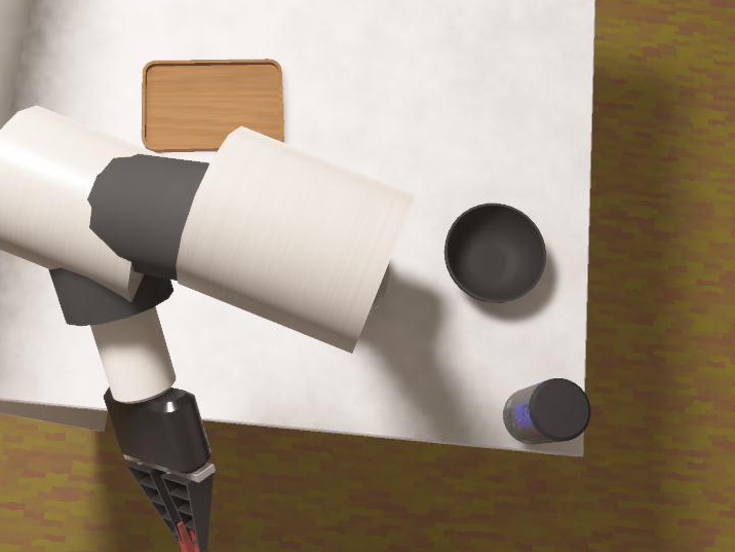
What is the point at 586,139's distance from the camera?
1.051m

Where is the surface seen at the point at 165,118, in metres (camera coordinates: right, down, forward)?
(-0.254, -0.198, 1.011)

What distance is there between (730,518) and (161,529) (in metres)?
1.167

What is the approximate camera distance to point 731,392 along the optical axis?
174.5 centimetres

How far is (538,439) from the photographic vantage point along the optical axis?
0.874 meters

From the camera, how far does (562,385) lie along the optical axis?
850 millimetres

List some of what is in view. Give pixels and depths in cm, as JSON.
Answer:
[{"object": "can", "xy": [547, 412], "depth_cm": 84.2}, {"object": "tray", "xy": [208, 102], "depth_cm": 102.0}, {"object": "bowl", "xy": [495, 253], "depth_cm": 100.2}]

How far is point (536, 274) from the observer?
962 millimetres

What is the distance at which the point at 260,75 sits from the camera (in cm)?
103.4

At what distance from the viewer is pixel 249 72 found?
103.4 cm

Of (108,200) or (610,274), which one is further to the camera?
(610,274)

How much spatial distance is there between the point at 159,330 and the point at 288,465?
1142 mm

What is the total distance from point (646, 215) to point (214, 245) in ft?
5.187

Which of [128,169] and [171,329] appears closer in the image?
[128,169]

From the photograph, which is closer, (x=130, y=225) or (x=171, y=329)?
(x=130, y=225)

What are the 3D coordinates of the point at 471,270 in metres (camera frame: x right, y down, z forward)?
(0.128, -0.006, 0.994)

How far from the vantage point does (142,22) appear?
1042mm

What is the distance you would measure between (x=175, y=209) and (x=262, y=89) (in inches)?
24.11
